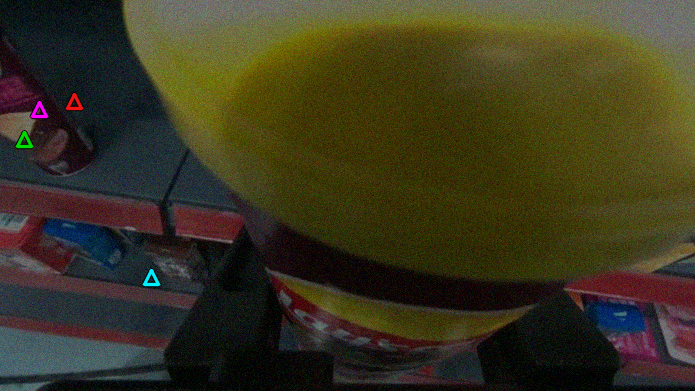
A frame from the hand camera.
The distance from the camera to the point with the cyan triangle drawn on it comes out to 799 millimetres.
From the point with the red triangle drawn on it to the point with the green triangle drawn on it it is 144 millimetres.
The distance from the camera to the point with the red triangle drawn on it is 498 millimetres.
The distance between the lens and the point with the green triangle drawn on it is 380 millimetres.
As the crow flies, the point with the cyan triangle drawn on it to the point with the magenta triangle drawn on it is 517 millimetres.
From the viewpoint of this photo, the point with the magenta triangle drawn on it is 376 millimetres away.
